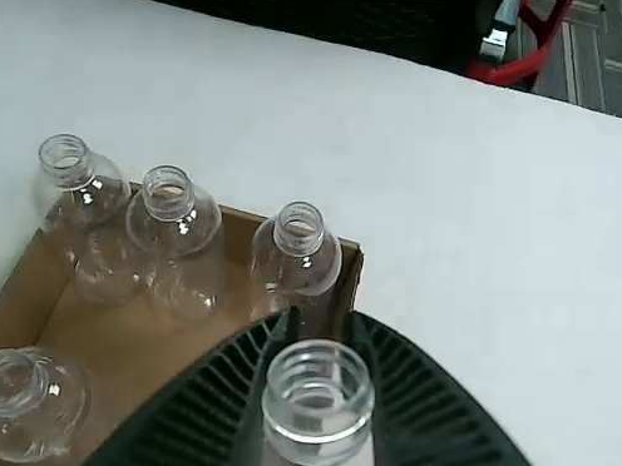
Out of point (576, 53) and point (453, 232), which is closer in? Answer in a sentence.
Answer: Comparing point (576, 53) and point (453, 232), the smaller distance from the camera belongs to point (453, 232).
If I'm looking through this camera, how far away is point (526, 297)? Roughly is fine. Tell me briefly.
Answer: The depth at point (526, 297) is 35 cm.
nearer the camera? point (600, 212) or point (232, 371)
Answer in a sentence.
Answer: Of point (600, 212) and point (232, 371), the camera is closer to point (232, 371).
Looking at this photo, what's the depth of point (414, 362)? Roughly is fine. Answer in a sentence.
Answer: Seen from the camera, point (414, 362) lies at a depth of 11 cm.
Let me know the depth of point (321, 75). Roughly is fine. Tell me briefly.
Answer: Point (321, 75) appears at a camera distance of 42 cm.
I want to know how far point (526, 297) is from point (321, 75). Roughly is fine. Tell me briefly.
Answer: The Euclidean distance from point (526, 297) to point (321, 75) measures 22 cm.
